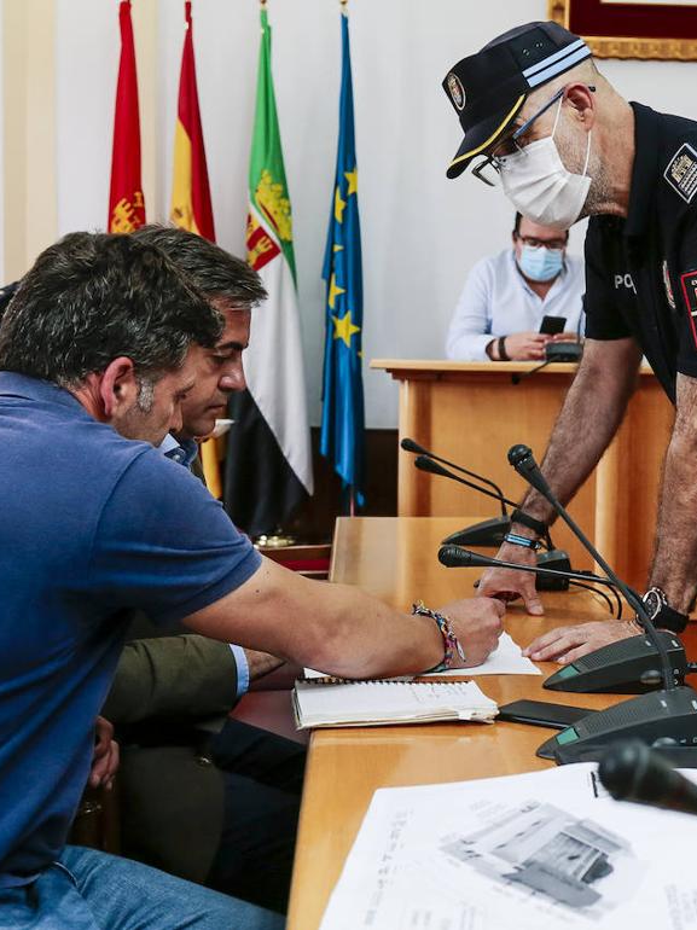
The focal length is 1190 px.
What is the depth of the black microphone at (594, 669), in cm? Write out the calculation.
Edge pixels: (440, 547), (687, 672)
True size parallel to the image plane ≈ 30.1 cm
Size in the image = √((687 − 440)² + (672 − 547)²) = 277 px
Distance from the camera = focal length × true size ÷ size in the image = 1190 × 30.1 ÷ 277 = 129.3 cm
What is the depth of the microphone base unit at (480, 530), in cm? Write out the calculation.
Edge pixels: (446, 536), (508, 531)
True size parallel to the image plane ≈ 10.9 cm
Size in the image = √((508 − 446)² + (536 − 531)²) = 62 px
Distance from the camera = focal length × true size ÷ size in the image = 1190 × 10.9 ÷ 62 = 209.2 cm
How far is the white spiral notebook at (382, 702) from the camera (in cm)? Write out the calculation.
Edge pixels: (293, 707), (496, 702)
True size parallel to the image plane ≈ 20.8 cm
Size in the image = √((496 − 293)² + (707 − 702)²) = 203 px
Distance from the camera = focal length × true size ÷ size in the image = 1190 × 20.8 ÷ 203 = 121.9 cm
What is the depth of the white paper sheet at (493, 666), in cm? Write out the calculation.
Edge pixels: (303, 670), (536, 664)
True size parallel to the image plane ≈ 27.5 cm
Size in the image = √((536 − 303)² + (670 − 664)²) = 233 px
Distance from the camera = focal length × true size ÷ size in the image = 1190 × 27.5 ÷ 233 = 140.5 cm
